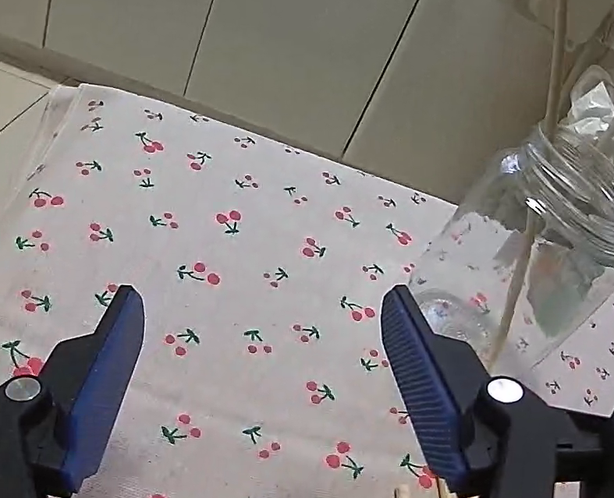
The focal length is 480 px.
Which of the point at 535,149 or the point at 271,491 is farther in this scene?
the point at 535,149

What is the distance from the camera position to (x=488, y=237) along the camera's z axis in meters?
0.194

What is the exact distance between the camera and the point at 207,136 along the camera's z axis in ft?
0.948

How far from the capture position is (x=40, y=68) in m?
0.980

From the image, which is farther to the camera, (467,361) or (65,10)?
(65,10)

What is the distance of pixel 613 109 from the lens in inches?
27.65

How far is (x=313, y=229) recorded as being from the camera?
0.891ft

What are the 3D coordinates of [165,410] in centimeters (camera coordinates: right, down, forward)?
(-4.9, 6.0, 16.3)

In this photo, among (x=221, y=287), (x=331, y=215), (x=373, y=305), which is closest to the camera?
(x=221, y=287)

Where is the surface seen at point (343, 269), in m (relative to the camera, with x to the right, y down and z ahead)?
(0.020, 0.011, 0.260)

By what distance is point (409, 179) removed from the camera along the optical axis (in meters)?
1.087

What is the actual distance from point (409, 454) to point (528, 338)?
0.072 m

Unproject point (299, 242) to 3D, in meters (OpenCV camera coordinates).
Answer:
(-0.004, -0.003, 0.259)

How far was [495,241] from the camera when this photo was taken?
0.191m

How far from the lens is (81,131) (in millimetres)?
246

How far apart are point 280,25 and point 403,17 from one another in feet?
0.807

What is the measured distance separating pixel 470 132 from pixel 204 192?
2.825 ft

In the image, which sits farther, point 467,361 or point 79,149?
point 79,149

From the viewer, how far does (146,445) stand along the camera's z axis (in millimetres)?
151

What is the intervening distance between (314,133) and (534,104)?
1.610 feet

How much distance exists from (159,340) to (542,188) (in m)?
0.161

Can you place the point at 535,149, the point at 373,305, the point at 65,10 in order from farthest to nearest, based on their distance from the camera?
the point at 65,10 → the point at 373,305 → the point at 535,149

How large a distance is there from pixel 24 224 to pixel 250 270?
0.353 feet
